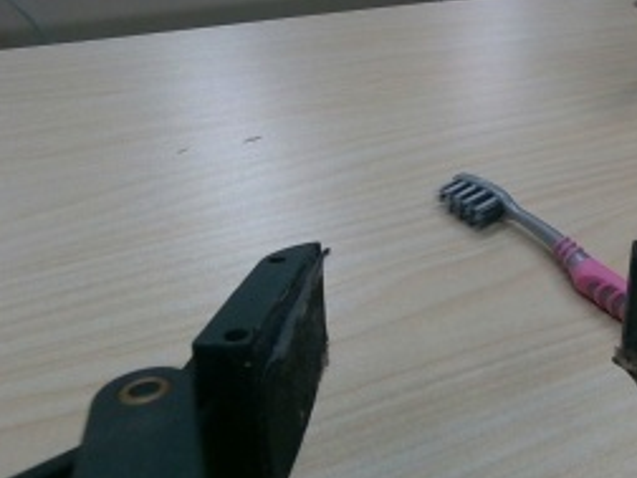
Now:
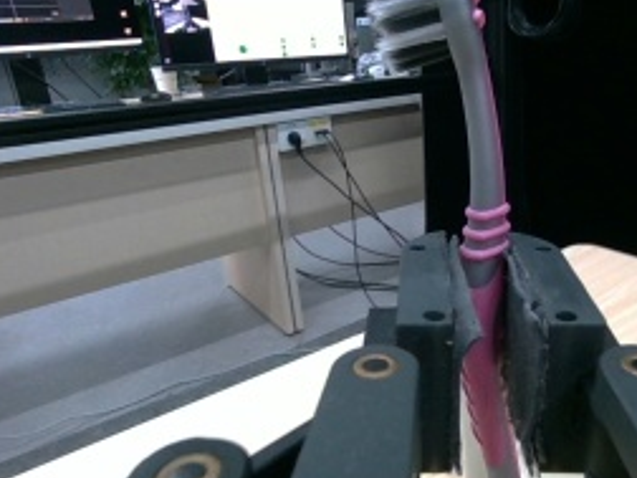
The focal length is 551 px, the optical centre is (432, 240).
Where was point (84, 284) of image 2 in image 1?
[263, 10]
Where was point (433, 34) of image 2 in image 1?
moved
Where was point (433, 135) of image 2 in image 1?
out of view
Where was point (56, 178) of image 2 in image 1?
out of view
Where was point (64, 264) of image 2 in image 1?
out of view
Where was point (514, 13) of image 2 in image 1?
out of view
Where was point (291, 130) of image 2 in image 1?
out of view
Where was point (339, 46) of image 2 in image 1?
out of view
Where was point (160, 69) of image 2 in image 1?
out of view
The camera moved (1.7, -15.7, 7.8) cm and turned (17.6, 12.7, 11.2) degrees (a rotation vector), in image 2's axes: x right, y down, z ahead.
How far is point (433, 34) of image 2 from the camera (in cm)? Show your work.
In image 1: it moved, so can't triangulate
Depth ~ 9.1 cm
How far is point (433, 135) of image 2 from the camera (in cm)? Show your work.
In image 1: out of view, so can't triangulate
Depth ~ 147.3 cm
